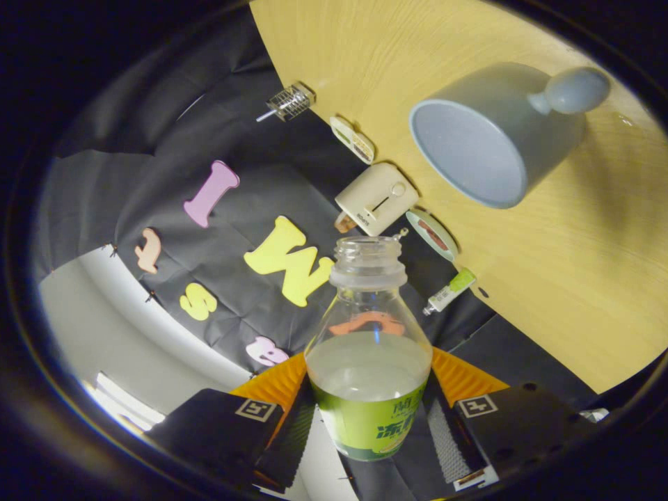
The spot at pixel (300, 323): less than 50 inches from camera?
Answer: Yes
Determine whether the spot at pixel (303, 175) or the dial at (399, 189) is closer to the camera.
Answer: dial at (399, 189)
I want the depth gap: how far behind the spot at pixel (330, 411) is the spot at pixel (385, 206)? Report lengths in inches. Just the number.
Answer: 16
